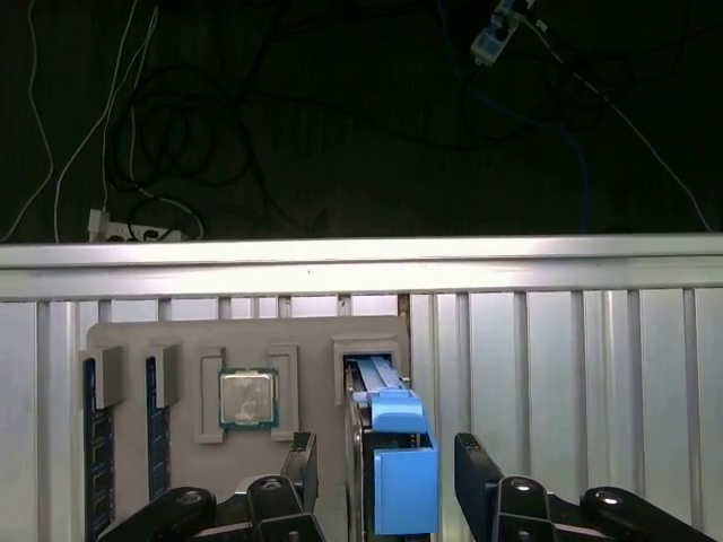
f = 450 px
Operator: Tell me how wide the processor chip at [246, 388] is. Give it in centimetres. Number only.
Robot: 3.4
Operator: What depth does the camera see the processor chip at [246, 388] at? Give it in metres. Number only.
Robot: 0.273
